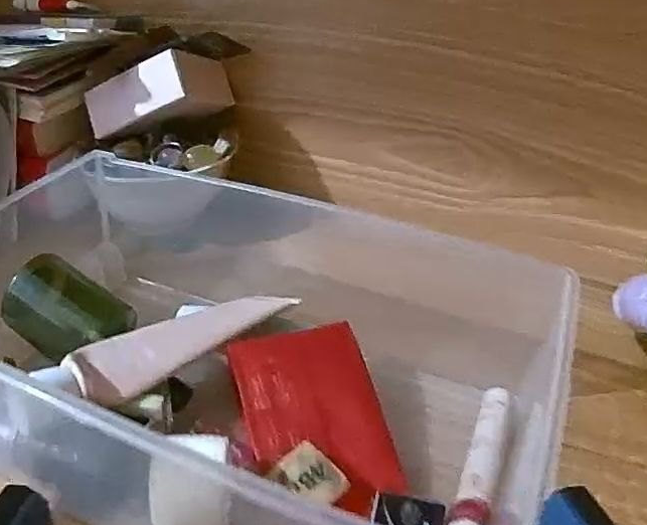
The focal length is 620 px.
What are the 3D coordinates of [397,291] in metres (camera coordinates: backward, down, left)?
(-0.289, 0.013, -0.035)

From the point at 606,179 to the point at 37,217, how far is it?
1.072 feet

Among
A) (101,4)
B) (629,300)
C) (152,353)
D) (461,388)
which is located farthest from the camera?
(101,4)

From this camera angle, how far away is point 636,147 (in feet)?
1.119

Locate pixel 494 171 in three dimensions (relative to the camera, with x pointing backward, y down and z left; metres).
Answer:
(-0.384, -0.059, -0.109)

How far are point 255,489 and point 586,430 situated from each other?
194 mm

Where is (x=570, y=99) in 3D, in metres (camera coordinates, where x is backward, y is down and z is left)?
(-0.345, -0.100, -0.148)

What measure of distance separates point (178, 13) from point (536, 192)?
0.272 m

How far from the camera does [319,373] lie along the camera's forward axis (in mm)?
254

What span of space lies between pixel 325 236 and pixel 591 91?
0.190 metres

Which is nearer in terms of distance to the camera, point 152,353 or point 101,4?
point 152,353

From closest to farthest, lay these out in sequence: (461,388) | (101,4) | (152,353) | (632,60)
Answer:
(152,353) < (461,388) < (632,60) < (101,4)

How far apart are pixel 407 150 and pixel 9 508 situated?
13.64 inches

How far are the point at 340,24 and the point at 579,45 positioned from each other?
0.484 ft

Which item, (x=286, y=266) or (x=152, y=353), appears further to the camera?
(x=286, y=266)

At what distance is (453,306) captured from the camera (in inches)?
11.06

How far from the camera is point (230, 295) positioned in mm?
331

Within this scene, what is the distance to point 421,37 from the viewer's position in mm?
363

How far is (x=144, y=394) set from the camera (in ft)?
0.771

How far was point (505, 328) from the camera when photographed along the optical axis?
0.905ft

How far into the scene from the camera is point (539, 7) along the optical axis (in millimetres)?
327

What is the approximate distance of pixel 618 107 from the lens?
336 mm
